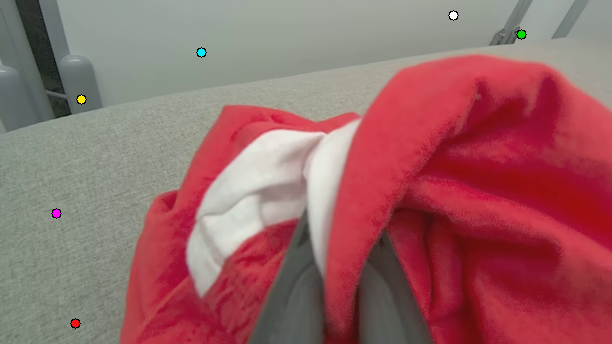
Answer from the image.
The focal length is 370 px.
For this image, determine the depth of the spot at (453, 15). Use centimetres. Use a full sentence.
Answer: The spot at (453, 15) lies at roughly 85 cm from the camera.
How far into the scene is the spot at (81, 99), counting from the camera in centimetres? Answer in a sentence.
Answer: The distance between the camera and the spot at (81, 99) comes out to 54 cm.
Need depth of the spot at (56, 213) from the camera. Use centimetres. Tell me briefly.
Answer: The spot at (56, 213) sits 21 cm from the camera.
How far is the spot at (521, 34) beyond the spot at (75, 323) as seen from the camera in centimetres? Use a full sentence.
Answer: Seen from the camera, the spot at (521, 34) lies further off than the spot at (75, 323) by about 80 cm.
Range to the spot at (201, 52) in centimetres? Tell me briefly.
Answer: The spot at (201, 52) sits 60 cm from the camera.
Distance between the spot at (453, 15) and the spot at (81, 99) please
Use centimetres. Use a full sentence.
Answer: distance from the spot at (453, 15) to the spot at (81, 99) is roughly 78 cm
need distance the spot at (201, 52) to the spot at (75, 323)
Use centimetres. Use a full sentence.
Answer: The distance of the spot at (201, 52) from the spot at (75, 323) is about 50 cm.
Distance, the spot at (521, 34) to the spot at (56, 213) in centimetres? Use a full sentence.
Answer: As the crow flies, the spot at (521, 34) to the spot at (56, 213) is 113 cm.
